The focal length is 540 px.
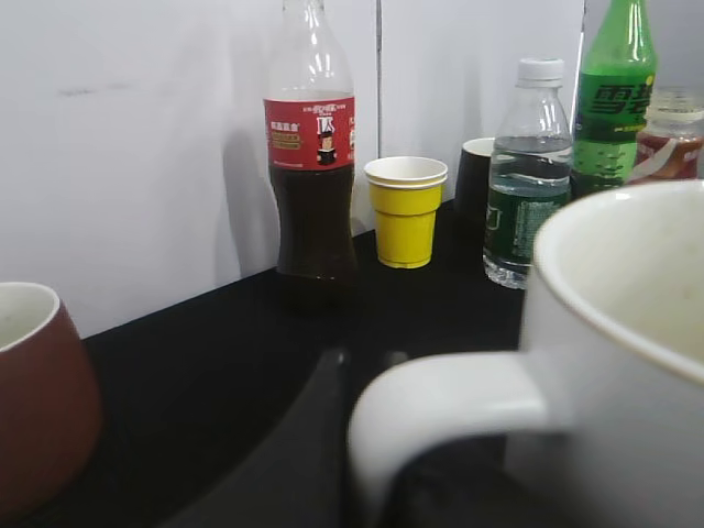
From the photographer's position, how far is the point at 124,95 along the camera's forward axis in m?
0.358

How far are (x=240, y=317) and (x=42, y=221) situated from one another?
14.2 centimetres

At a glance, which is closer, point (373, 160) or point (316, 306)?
point (316, 306)

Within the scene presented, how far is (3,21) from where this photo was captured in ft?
0.999

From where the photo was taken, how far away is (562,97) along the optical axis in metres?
0.752

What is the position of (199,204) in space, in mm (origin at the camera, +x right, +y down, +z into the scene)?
(-117, -32, 414)

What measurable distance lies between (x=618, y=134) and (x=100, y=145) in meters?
0.427

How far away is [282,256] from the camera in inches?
15.78

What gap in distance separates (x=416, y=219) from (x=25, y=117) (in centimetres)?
28.3

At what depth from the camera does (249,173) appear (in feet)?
1.436

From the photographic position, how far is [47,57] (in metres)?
0.324

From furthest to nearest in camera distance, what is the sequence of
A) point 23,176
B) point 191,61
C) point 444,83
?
point 444,83 > point 191,61 > point 23,176

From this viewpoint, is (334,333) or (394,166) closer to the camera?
(334,333)

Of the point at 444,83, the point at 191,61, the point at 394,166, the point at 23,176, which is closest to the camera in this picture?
the point at 23,176

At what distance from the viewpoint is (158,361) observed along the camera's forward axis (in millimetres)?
347

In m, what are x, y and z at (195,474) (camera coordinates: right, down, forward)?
(-0.074, 0.109, 0.259)

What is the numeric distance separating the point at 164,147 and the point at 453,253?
264 mm

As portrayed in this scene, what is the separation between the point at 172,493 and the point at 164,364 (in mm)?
107

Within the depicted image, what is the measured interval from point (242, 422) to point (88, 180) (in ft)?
0.622

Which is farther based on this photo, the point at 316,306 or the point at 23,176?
the point at 316,306

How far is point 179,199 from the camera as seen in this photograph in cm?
40.2

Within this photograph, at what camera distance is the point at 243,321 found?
0.390 m

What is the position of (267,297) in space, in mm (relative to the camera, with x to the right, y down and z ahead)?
(-66, 40, 423)
